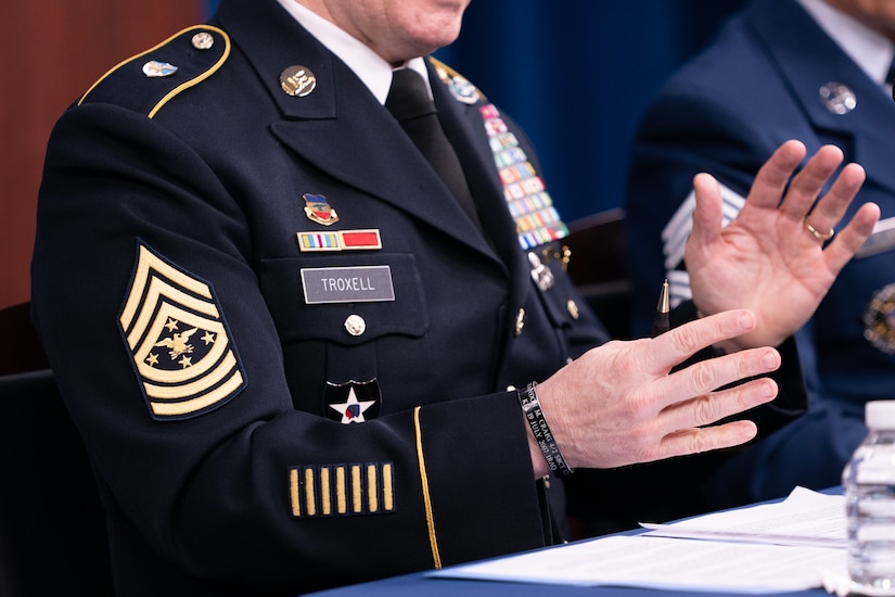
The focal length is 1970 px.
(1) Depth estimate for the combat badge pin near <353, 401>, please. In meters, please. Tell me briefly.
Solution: 1.61 m.
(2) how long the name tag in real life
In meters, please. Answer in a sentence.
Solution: My estimate is 0.07 m.
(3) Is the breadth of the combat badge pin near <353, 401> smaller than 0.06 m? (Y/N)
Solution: Y.
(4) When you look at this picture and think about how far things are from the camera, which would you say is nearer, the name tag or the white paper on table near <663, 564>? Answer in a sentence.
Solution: The white paper on table sits closer.
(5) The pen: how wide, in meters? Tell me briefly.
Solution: About 0.01 m, judging by the image.
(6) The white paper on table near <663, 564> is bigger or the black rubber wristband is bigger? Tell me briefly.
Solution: The white paper on table.
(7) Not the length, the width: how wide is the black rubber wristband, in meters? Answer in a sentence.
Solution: That'd be about 0.01 m.
